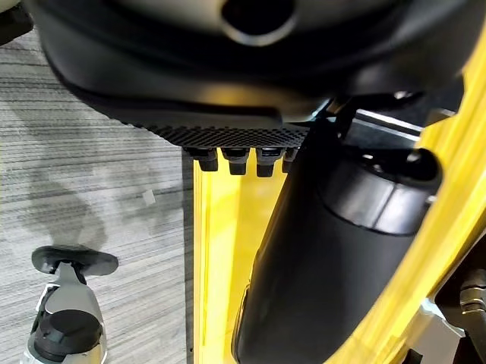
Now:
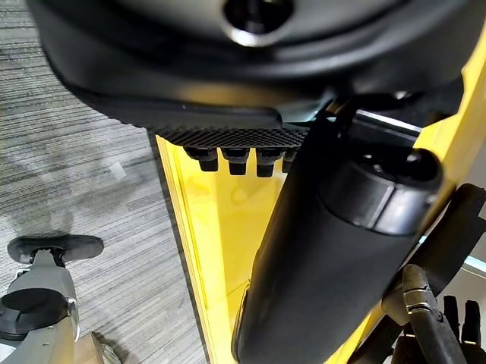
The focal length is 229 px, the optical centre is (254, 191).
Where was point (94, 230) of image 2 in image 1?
[114, 248]
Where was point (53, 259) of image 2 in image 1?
[75, 274]
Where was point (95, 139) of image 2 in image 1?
[136, 167]
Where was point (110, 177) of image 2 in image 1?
[141, 202]
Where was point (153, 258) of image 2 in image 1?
[160, 283]
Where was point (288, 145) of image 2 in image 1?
on the gripper
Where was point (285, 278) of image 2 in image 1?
on the gripper
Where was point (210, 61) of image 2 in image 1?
on the gripper
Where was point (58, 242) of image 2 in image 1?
[79, 256]
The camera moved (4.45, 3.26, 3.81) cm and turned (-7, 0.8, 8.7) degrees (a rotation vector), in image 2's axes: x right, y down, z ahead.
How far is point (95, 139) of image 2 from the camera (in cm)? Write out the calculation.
Match in image 1: (136, 167)
Lens distortion: small
With the camera's turn undone = (136, 167) rotated by (7, -0.8, -8.7) degrees = (126, 157)
Shift in x = 126 - 95 = 31 px
Pixels from centre = 126 - 254 = -128 px
Depth = (focal length * move right - pixels from centre * move ahead) / shift = (229 * 4.45 - (-128) * 3.81) / 31 = (1019.05 - (-487.68)) / 31 = 1506.73 / 31 = 48.6 cm
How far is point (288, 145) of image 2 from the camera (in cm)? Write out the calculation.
Match in image 1: it moves with the camera, so can't triangulate
Depth by eye ~ 9.8 cm
